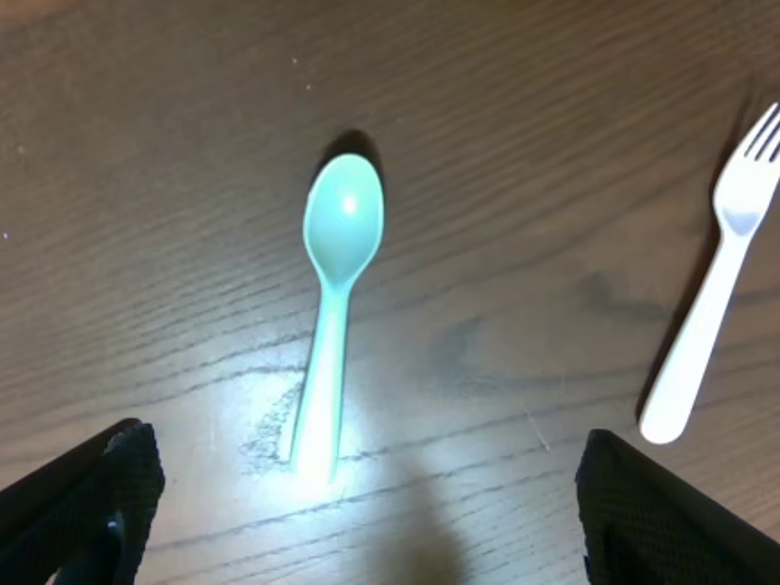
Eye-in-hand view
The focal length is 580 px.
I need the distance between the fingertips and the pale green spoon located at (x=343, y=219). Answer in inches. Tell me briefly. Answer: Roughly 6.0 inches.
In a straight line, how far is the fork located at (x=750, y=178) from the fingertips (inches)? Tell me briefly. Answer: approx 9.2 inches
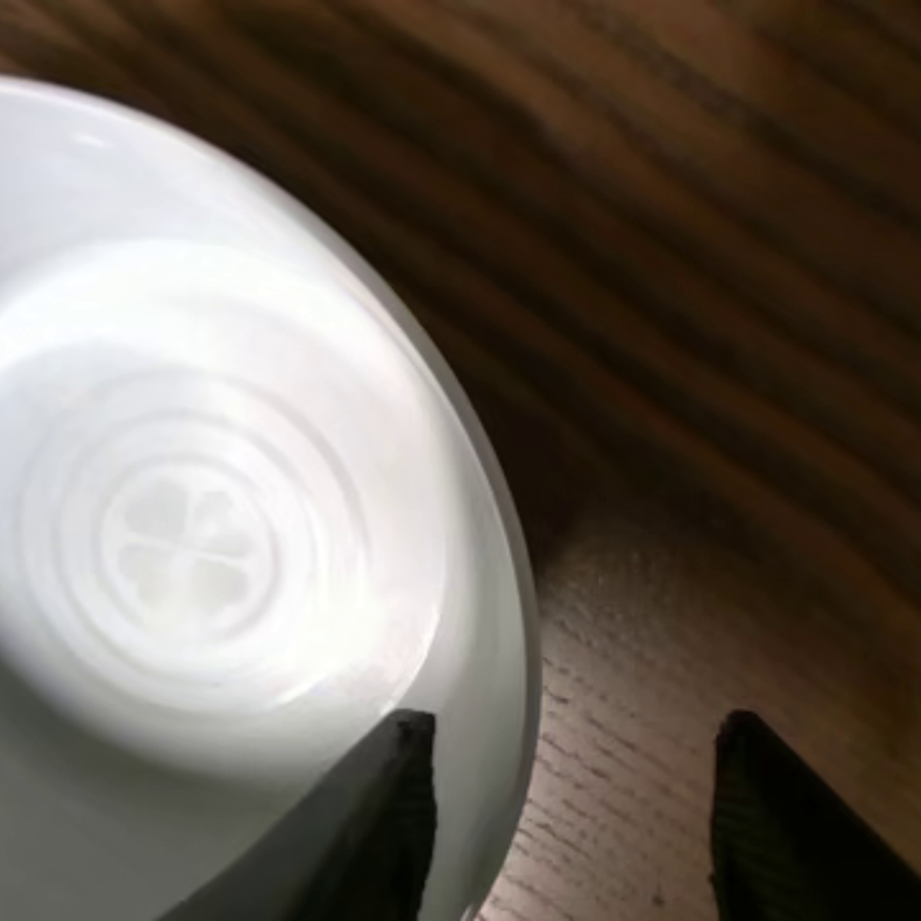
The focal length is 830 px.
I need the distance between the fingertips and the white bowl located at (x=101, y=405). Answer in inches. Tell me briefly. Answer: Roughly 3.5 inches.
